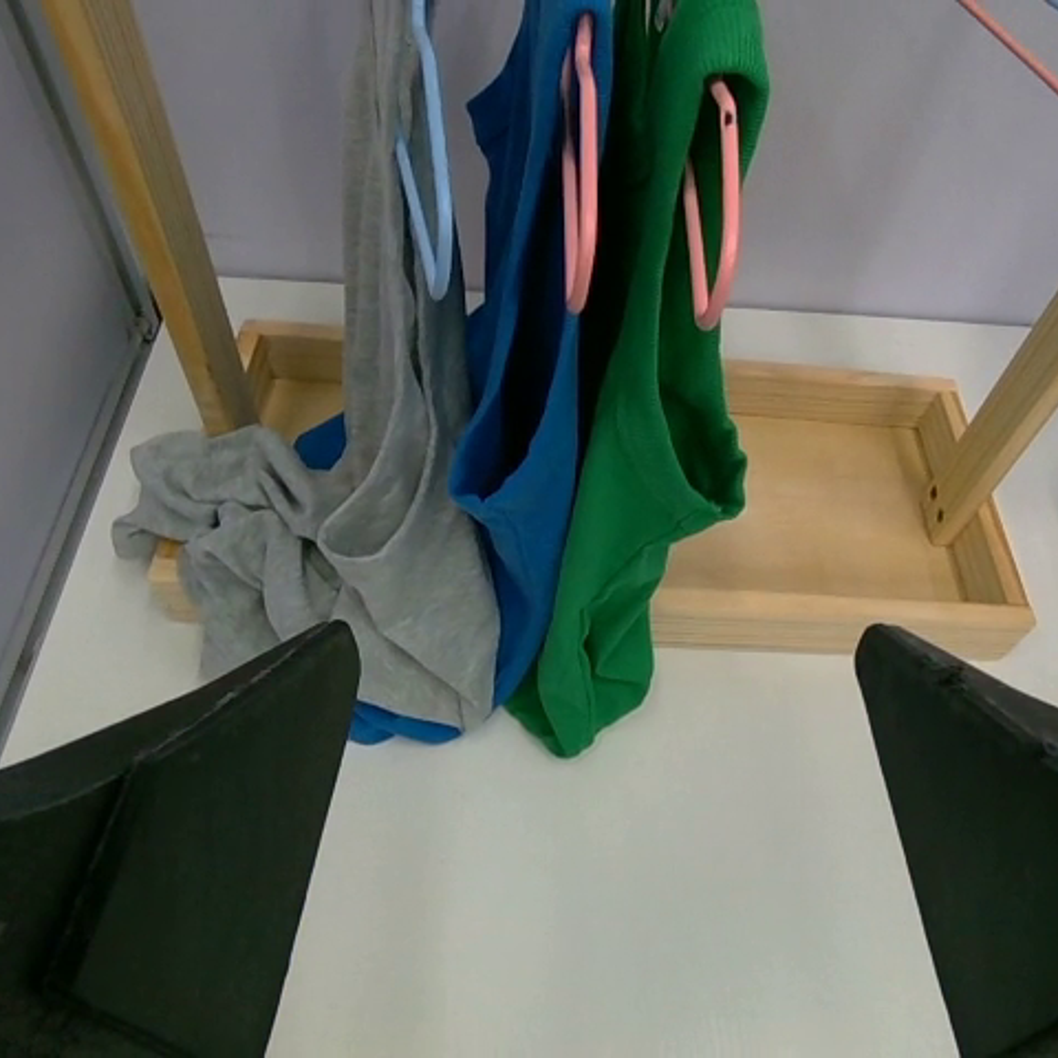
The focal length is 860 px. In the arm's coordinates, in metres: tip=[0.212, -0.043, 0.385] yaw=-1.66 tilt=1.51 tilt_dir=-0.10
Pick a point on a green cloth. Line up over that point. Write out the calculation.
Green cloth: at (664, 461)
Where the gripper would land: (529, 1002)
Error right in the image ≈ 0.034 m
Error up in the image ≈ 0.161 m
Image right, in the arm's axes = (cos(yaw), sin(yaw)) = (cos(-1.66), sin(-1.66)) = (-0.089, -0.996)
Image up, in the arm's axes = (-sin(yaw), cos(yaw)) = (0.996, -0.089)
Move = error right × image right + error up × image up = 0.034 × (-0.089, -0.996) + 0.161 × (0.996, -0.089) = (0.157, -0.048) m
Target = tip + move = (0.212, -0.043) + (0.157, -0.048) = (0.369, -0.091) m
Length of the move = √(0.157² + (-0.048)²) = 0.164 m
Lined up before the move (within 0.02 m)? 0.164 ≥ 0.02, so no
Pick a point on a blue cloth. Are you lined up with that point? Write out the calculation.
Blue cloth: at (519, 452)
Where the gripper would land: (529, 1002)
Error right in the image ≈ -0.026 m
Error up in the image ≈ 0.183 m
Image right, in the arm's axes = (cos(yaw), sin(yaw)) = (cos(-1.66), sin(-1.66)) = (-0.089, -0.996)
Image up, in the arm's axes = (-sin(yaw), cos(yaw)) = (0.996, -0.089)
Move = error right × image right + error up × image up = -0.026 × (-0.089, -0.996) + 0.183 × (0.996, -0.089) = (0.185, 0.010) m
Target = tip + move = (0.212, -0.043) + (0.185, 0.010) = (0.397, -0.033) m
Length of the move = √(0.185² + 0.010²) = 0.185 m
Lined up (within 0.02 m)? 0.185 ≥ 0.02, so no
